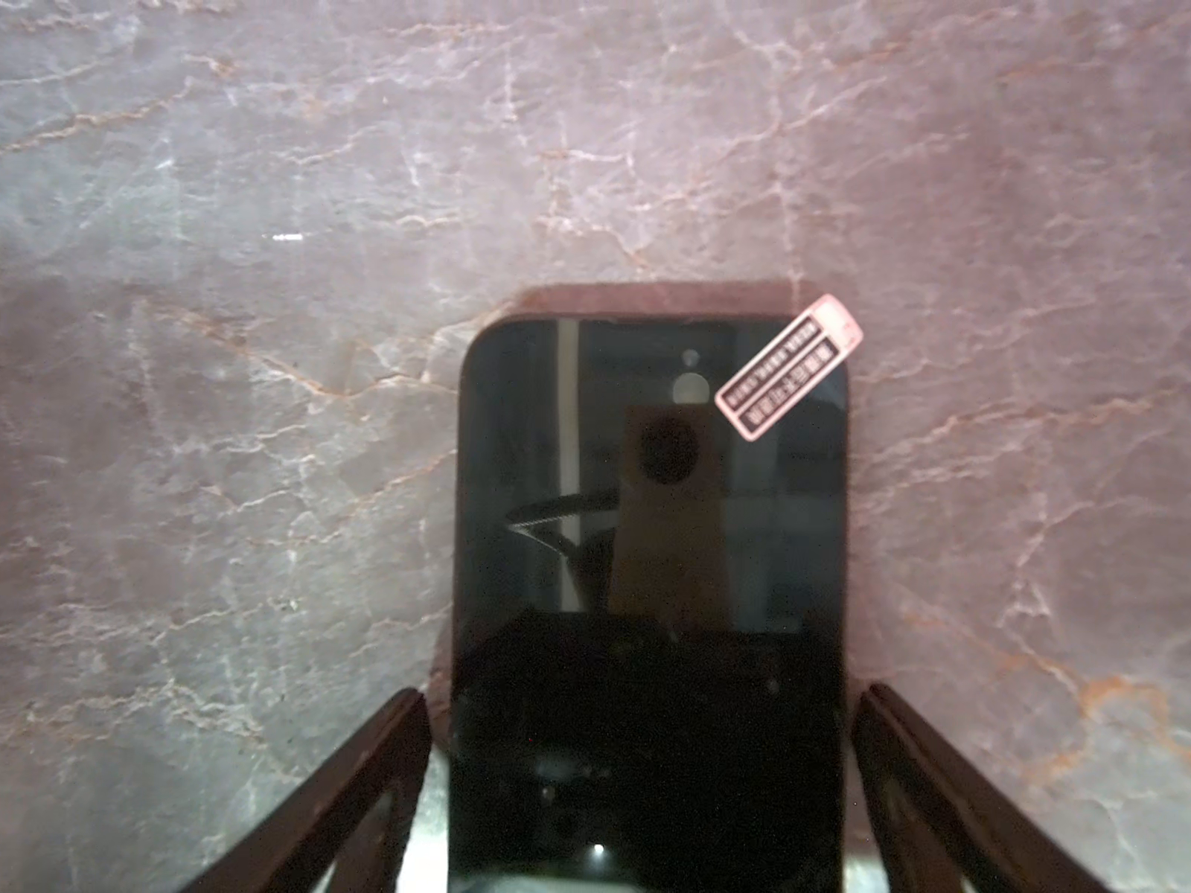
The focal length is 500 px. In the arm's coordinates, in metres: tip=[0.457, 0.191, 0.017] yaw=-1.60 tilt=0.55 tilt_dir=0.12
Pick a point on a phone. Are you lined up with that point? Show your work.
Phone: pixel (650, 699)
Where the gripper would land: (628, 720)
Gap right in the image: about 0.005 m
Gap up in the image: about 0.005 m
Image right, in the arm's axes = (cos(yaw), sin(yaw)) = (cos(-1.60), sin(-1.60)) = (-0.029, -1.000)
Image up, in the arm's axes = (-sin(yaw), cos(yaw)) = (1.000, -0.029)
Move = gap right * image right + gap up * image up = 0.005 * (-0.029, -1.000) + 0.005 * (1.000, -0.029) = (0.005, -0.005) m
Goal = tip + move = (0.457, 0.191) + (0.005, -0.005) = (0.462, 0.186) m
Length of the move = sqrt(0.005^2 + (-0.005)^2) = 0.007 m
Lined up (within 0.02 m)? 0.007 < 0.02, so yes
